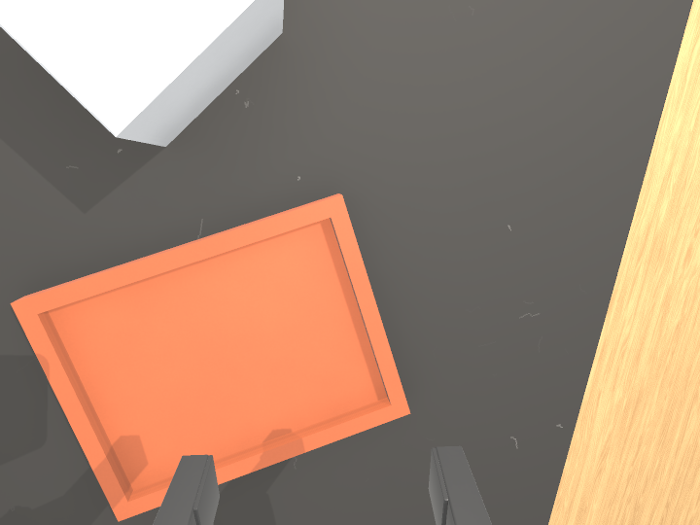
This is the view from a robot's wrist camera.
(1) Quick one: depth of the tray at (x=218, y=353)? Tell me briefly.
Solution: From where the picture was taken, the tray at (x=218, y=353) is about 20.4 centimetres away.
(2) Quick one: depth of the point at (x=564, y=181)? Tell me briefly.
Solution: From where the picture was taken, the point at (x=564, y=181) is about 21.5 centimetres away.
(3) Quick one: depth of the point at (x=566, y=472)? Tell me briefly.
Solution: From where the picture was taken, the point at (x=566, y=472) is about 125.3 centimetres away.
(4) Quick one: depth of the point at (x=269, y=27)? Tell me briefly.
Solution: From where the picture was taken, the point at (x=269, y=27) is about 16.5 centimetres away.
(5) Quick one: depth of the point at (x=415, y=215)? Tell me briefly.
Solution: From where the picture was taken, the point at (x=415, y=215) is about 20.8 centimetres away.
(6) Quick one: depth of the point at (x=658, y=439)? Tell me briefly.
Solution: From where the picture was taken, the point at (x=658, y=439) is about 127.7 centimetres away.
